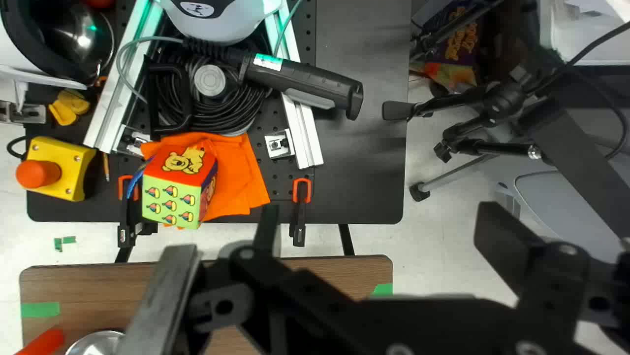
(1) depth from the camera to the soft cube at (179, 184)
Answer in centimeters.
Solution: About 45 centimeters.
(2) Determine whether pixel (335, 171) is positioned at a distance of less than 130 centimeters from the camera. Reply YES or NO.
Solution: YES
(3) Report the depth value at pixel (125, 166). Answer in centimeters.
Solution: I'd estimate 56 centimeters.
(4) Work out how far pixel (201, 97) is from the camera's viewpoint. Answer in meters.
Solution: I'd estimate 0.54 meters.
